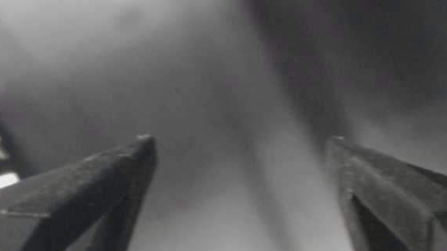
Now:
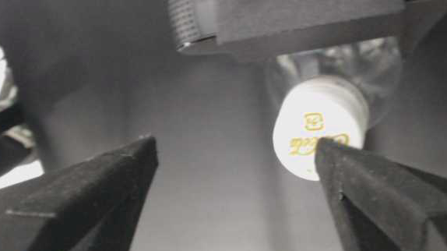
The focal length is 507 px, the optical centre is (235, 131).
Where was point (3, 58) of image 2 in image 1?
out of view
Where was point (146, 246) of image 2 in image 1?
hidden
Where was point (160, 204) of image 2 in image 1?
hidden
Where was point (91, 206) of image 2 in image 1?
on the gripper
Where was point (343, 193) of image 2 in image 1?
on the gripper
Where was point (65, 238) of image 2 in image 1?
on the gripper
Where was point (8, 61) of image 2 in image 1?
out of view
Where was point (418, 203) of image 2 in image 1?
on the gripper
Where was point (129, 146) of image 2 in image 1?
on the gripper
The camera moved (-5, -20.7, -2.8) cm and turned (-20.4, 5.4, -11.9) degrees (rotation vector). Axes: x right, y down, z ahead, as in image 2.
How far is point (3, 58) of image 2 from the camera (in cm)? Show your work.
Match in image 1: out of view, so can't triangulate
Estimated depth ≈ 40.2 cm
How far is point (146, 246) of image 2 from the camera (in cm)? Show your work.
Match in image 1: hidden, so can't triangulate
Estimated depth ≈ 43.3 cm
